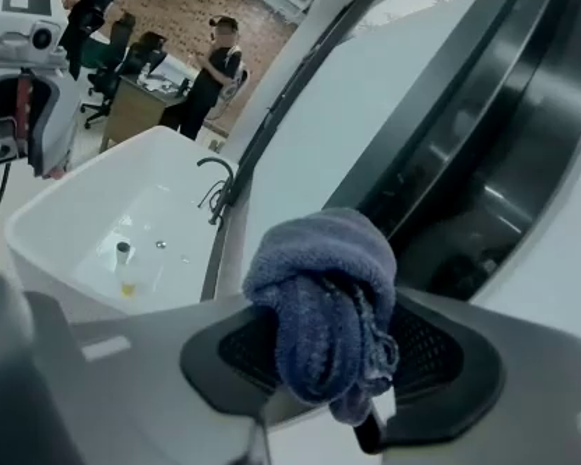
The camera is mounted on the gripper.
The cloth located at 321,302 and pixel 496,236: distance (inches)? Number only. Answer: 5.7
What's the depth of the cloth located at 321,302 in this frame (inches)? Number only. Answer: 3.6
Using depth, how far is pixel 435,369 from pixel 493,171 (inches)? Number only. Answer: 6.2
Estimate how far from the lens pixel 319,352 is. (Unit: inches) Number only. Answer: 3.6
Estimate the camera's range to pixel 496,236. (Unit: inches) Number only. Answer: 4.5
